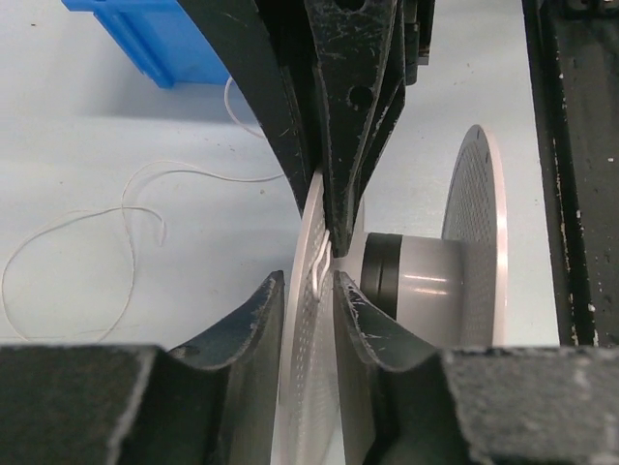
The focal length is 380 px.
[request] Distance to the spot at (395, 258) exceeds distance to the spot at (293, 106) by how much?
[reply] Seen from the camera, the spot at (395, 258) lies further off than the spot at (293, 106) by about 5.9 cm.
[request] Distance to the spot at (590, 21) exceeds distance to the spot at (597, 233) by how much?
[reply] Seen from the camera, the spot at (590, 21) lies further off than the spot at (597, 233) by about 5.4 cm.
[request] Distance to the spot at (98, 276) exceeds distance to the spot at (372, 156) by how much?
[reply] Seen from the camera, the spot at (98, 276) lies further off than the spot at (372, 156) by about 20.3 cm.
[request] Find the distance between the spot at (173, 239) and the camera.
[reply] The range from the camera to the spot at (173, 239) is 35.5 cm.
